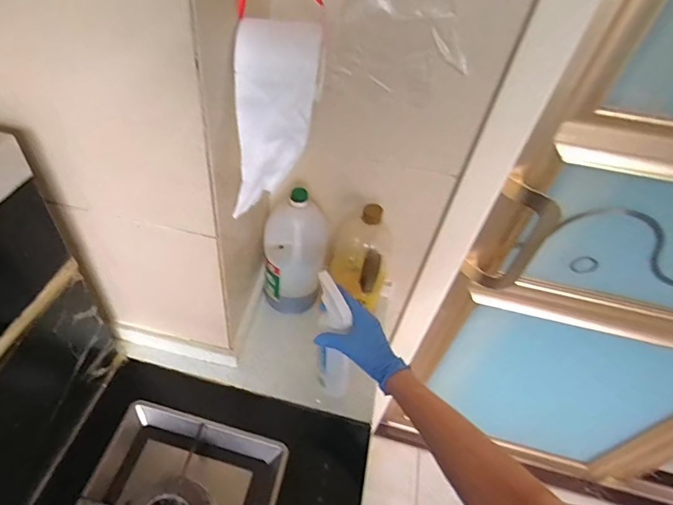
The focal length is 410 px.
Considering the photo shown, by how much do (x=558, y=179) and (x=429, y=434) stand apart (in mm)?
549

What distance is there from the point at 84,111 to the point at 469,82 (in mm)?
538

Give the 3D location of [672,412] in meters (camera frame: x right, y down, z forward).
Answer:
(0.941, 0.453, 1.272)

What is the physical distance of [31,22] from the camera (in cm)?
40.0

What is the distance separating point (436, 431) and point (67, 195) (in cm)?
58.2

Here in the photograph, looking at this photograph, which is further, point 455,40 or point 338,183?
point 338,183

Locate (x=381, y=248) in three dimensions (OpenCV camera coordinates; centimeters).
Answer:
(8.7, -0.8, 84.8)

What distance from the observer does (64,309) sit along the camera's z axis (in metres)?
0.585

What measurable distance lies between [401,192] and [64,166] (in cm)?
57.8

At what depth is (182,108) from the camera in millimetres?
426

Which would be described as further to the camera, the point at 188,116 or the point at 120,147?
the point at 120,147

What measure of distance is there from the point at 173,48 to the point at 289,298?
21.31 inches

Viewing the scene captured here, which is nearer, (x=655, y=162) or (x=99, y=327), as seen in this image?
(x=99, y=327)

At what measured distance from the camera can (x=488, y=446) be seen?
0.502 meters

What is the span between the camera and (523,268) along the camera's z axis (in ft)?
3.206

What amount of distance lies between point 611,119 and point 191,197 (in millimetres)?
669

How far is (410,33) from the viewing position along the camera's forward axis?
592mm

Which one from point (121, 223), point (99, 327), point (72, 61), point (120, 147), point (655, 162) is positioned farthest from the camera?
point (655, 162)

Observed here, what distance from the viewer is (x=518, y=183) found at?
0.773 metres

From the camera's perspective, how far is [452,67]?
61.5cm

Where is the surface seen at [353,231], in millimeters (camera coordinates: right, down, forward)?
(30, -42, 836)

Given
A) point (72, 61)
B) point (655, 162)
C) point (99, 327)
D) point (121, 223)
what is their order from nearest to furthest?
point (72, 61) < point (121, 223) < point (99, 327) < point (655, 162)

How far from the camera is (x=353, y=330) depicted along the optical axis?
0.607m
